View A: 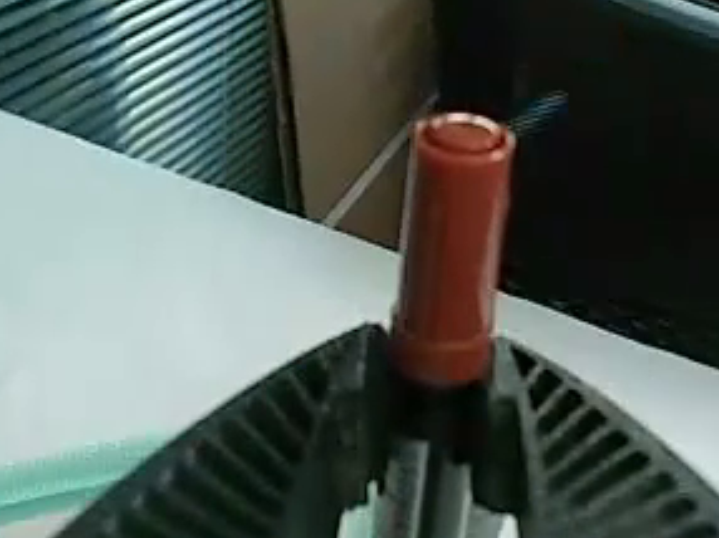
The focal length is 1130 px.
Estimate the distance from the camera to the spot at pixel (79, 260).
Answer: 63.9 centimetres.
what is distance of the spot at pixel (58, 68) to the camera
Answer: 106.3 centimetres.
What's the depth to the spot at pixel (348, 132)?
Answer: 132.7 centimetres.
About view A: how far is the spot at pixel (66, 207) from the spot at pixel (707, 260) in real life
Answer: 39.2 centimetres.
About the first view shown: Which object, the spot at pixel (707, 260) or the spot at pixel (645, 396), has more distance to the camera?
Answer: The spot at pixel (707, 260).
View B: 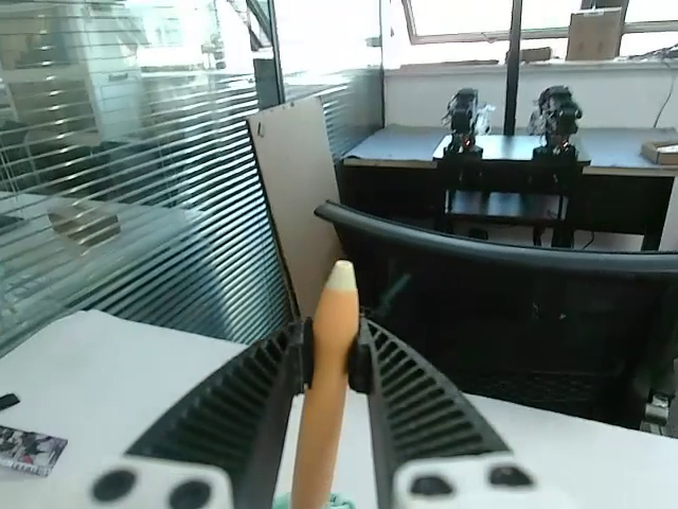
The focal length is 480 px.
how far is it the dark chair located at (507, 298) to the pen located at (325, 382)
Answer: 49.5 centimetres.
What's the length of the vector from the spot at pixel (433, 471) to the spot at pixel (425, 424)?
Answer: 1.5 centimetres.
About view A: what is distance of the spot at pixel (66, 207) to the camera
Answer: 67.6 centimetres.
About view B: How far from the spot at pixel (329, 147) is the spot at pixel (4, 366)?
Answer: 90.6 centimetres.
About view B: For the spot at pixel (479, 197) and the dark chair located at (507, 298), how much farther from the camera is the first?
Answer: 63.3 centimetres.
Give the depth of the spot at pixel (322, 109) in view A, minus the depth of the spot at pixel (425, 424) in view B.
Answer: 117.2 centimetres.
